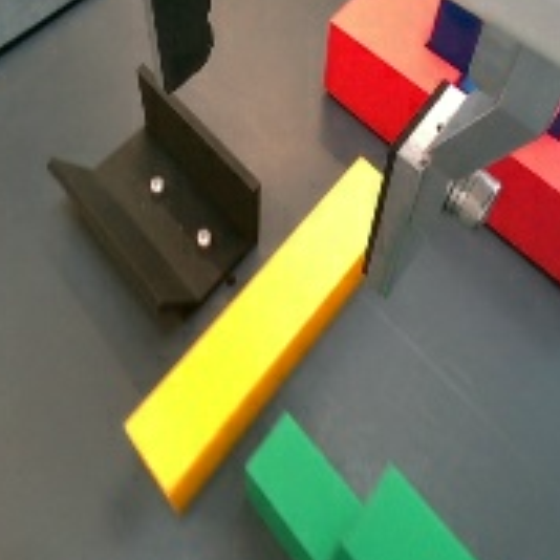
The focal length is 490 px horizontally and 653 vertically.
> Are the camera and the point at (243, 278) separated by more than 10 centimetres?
Yep.
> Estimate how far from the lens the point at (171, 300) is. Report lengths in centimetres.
29.3 centimetres.
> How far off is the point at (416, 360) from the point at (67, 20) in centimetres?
37.8 centimetres.
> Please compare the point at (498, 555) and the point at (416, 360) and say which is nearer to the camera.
The point at (498, 555).
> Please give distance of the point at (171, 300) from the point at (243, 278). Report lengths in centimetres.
6.0 centimetres.
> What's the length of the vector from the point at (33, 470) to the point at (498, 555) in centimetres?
26.3 centimetres.
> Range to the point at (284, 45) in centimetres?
43.2 centimetres.
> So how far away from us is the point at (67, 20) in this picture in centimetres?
43.7 centimetres.
